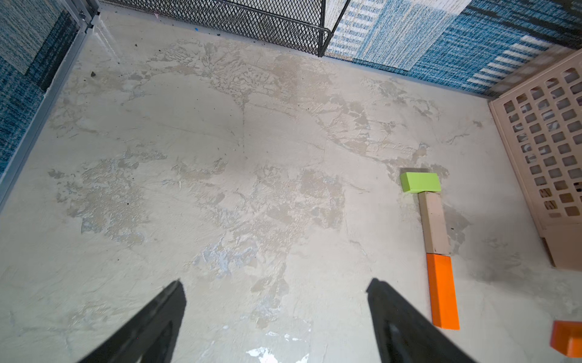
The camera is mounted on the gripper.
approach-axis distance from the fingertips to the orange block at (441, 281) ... 5.3 in
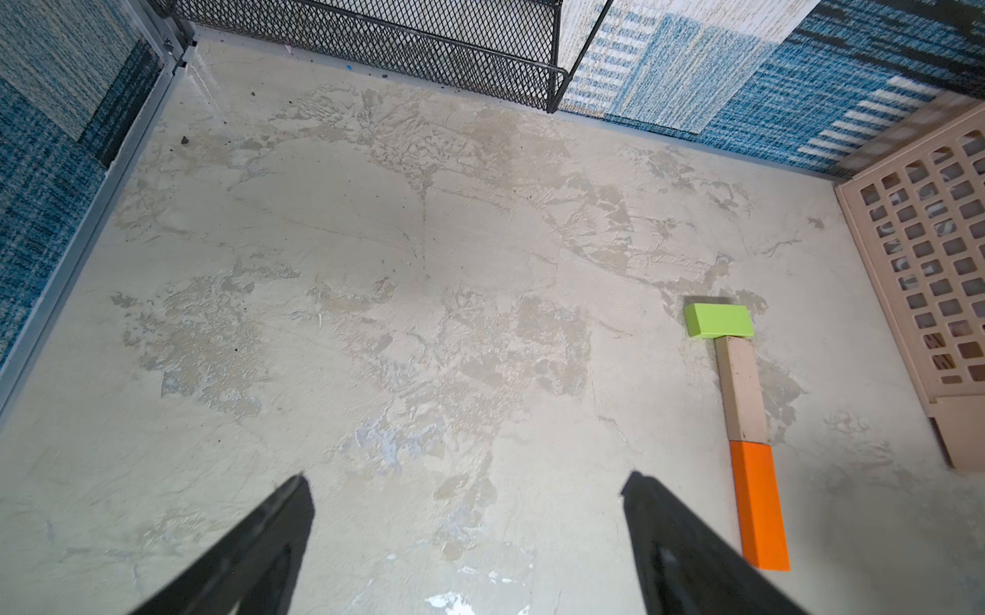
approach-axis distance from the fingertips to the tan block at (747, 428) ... 6.5 in
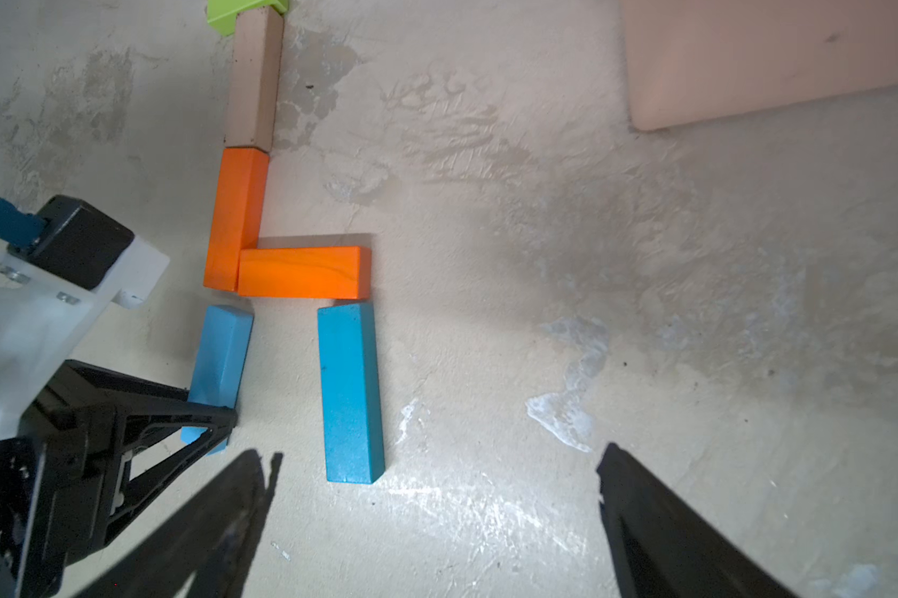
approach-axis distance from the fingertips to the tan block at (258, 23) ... 9.1 in
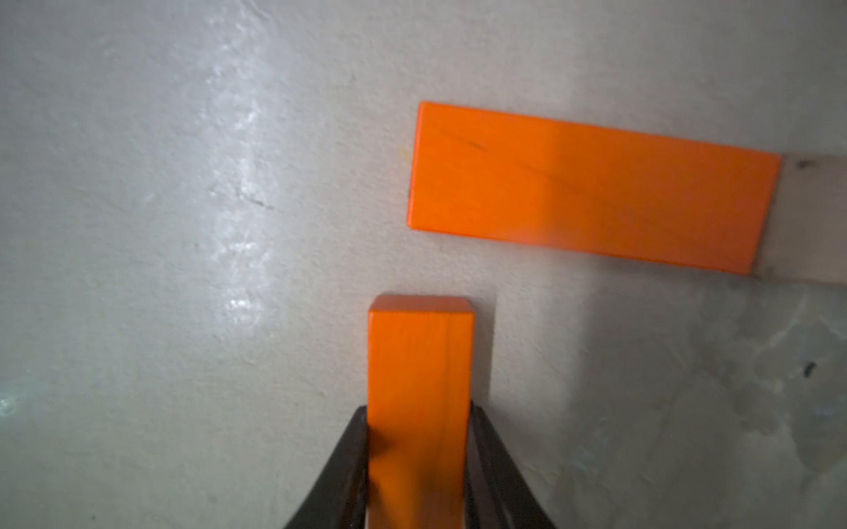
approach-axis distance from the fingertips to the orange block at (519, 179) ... 0.6 in
